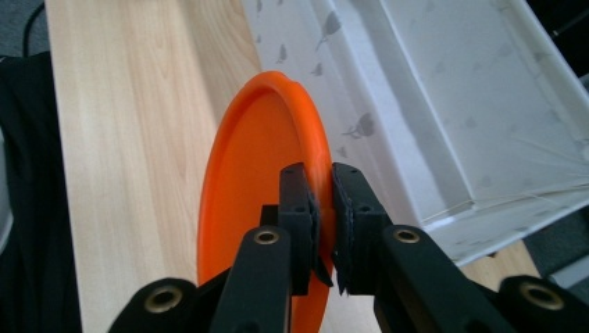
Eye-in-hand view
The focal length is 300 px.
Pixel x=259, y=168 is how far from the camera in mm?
Looks like 204 millimetres.

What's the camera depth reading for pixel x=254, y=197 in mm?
Estimated at 204 millimetres.

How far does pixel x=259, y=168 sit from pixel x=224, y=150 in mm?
It's about 51 millimetres.

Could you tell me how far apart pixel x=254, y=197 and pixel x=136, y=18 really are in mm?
Best guess: 371 millimetres.

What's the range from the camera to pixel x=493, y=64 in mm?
The camera is 406 millimetres from pixel x=493, y=64.

